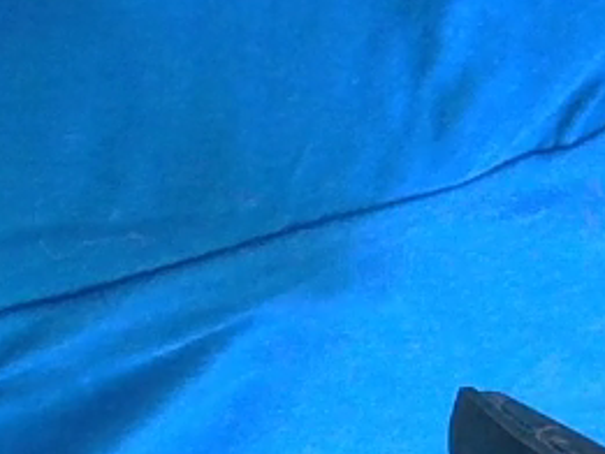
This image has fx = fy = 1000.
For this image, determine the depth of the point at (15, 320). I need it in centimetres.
13.7
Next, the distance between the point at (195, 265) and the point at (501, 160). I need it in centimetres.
5.3
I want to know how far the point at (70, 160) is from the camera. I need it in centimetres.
12.9
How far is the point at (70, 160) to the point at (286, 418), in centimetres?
7.4
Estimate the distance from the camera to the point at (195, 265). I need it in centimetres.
14.8
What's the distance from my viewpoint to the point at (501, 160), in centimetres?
16.5
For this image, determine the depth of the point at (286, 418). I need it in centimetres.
18.2
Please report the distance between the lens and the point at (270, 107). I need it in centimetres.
13.9
